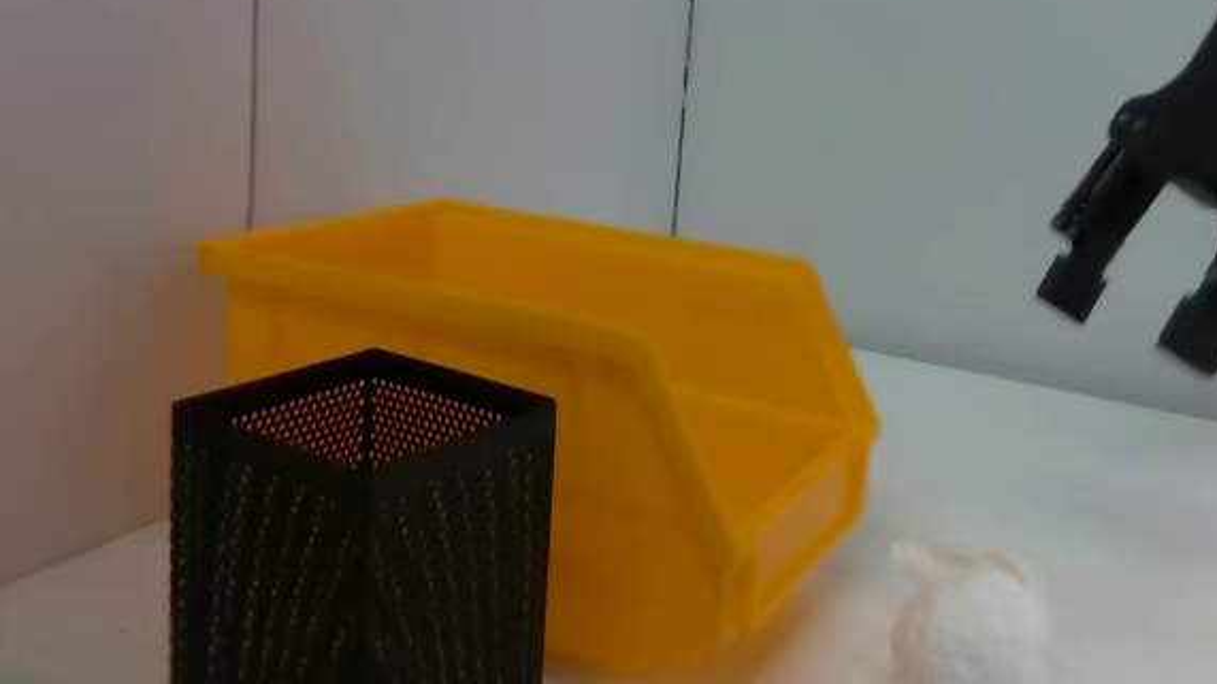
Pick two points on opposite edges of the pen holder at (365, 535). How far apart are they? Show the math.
Real span ~ 9.6 cm
Opposite edges: (171, 516), (550, 516)
Span in the image = 550 - 171 = 379 px
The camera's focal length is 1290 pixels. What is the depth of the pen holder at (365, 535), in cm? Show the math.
Depth = focal length * real span / span in the image = 1290 * 9.6 / 379 = 32.7 cm
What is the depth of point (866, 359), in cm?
81.7
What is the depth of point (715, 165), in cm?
88.9
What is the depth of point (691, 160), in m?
0.897
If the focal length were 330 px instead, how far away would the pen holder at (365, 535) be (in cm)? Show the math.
Depth = focal length * real span / span in the image = 330 * 9.6 / 379 = 8.4 cm
